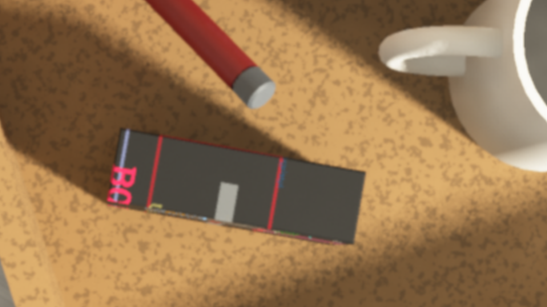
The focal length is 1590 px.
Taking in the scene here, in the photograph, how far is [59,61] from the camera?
62.7 cm

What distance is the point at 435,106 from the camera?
64.1 cm

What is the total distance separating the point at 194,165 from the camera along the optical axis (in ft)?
1.844

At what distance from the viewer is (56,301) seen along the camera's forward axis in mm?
565

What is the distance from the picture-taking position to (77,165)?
0.625m

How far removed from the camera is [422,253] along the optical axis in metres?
0.637

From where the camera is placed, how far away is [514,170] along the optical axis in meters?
0.642

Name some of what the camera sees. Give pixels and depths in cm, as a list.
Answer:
- marker (185, 17): 56.5 cm
- box (236, 188): 56.3 cm
